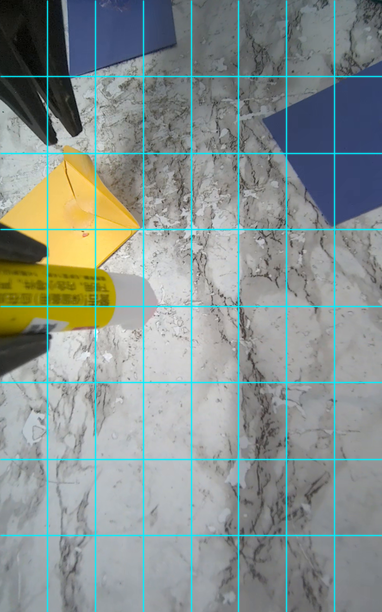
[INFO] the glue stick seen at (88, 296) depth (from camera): 3 in
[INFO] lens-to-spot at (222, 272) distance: 8 in
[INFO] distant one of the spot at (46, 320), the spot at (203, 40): the spot at (203, 40)
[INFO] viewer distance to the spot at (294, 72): 9 in
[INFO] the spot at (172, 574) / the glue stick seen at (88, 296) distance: 9 in
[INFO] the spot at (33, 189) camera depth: 10 in
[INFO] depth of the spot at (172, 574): 7 in
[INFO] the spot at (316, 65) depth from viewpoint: 8 in
